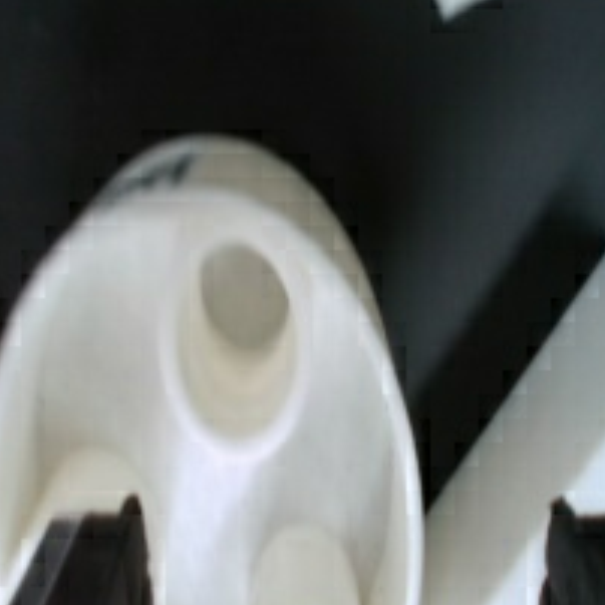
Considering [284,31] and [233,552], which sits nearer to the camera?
[284,31]

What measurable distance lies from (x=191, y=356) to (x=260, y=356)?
0.058 feet

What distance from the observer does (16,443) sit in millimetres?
113

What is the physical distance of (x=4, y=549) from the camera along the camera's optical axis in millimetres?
110

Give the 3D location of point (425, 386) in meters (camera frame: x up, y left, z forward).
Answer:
(-0.013, -0.035, 0.133)

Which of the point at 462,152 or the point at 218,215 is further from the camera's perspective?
the point at 462,152

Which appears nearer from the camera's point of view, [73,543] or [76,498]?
[73,543]

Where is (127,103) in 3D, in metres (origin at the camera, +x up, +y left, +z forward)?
(0.027, 0.042, 0.116)

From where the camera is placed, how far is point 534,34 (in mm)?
115

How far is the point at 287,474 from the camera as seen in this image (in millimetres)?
130

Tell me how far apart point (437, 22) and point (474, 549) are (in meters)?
0.08

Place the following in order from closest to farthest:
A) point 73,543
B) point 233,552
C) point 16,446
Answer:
point 73,543 < point 16,446 < point 233,552

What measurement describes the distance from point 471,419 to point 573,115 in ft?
0.17

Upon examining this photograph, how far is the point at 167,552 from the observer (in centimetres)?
13.3

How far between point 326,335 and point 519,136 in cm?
5.7

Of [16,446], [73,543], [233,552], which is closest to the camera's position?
[73,543]

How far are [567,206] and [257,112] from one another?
0.08m

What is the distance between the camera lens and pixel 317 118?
0.12m

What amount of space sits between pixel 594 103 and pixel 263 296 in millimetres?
88

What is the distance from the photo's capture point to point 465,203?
12.3cm

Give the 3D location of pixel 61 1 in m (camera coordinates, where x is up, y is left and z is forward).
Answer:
(0.039, 0.056, 0.111)

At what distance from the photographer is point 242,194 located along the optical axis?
94 mm

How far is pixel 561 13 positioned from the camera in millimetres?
114
